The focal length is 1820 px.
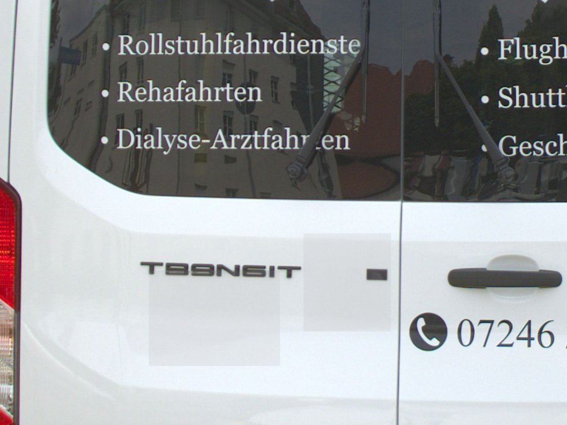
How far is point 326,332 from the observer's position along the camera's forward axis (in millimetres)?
3787

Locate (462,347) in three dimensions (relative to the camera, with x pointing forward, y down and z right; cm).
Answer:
(378, 28, 37)

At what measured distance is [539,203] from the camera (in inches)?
149

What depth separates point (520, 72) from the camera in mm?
3747

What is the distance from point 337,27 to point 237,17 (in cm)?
22

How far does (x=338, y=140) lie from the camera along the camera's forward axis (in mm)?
3875

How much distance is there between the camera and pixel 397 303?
3.83 m

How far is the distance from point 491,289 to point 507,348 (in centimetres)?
13

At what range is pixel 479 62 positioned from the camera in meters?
3.85

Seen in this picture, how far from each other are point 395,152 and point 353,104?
0.13m

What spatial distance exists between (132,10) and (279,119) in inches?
19.2

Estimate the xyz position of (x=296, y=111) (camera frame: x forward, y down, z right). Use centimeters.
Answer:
(382, -21, 3)

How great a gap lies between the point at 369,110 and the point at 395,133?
115mm

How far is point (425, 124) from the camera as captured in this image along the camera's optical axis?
12.6 feet

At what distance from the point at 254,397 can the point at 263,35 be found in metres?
0.77

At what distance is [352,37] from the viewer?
3.83 metres

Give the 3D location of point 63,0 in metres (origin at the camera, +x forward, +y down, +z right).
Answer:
(4.00, -0.46, -0.48)

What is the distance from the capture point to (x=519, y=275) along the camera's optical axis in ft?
12.3
